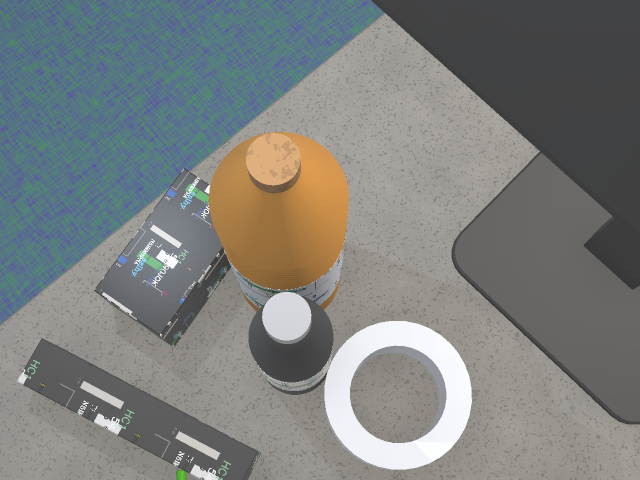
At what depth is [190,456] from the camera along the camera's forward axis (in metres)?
0.75

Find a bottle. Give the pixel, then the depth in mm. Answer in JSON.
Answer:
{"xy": [281, 217], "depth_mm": 567}

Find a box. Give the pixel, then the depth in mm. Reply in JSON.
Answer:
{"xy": [169, 263], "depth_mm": 762}

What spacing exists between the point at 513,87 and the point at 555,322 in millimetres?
229

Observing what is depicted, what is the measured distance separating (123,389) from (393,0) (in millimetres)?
364

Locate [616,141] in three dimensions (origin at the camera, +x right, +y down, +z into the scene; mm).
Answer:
(191, -64, 629)

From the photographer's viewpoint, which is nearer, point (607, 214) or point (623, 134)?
point (623, 134)

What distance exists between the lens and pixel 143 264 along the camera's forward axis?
76.2cm

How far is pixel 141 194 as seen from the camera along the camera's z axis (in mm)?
1547

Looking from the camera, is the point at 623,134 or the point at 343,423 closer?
the point at 623,134

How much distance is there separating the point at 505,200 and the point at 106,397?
1.219 ft

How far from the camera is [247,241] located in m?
0.59

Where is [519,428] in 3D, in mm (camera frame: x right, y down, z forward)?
(165, 156, 806)

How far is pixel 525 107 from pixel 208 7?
1.03m

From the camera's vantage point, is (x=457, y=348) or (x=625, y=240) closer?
(x=625, y=240)

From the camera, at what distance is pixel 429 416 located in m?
0.81

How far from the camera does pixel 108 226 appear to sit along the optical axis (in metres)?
1.53

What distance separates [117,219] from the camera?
1537 mm

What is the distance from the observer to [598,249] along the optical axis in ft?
2.67
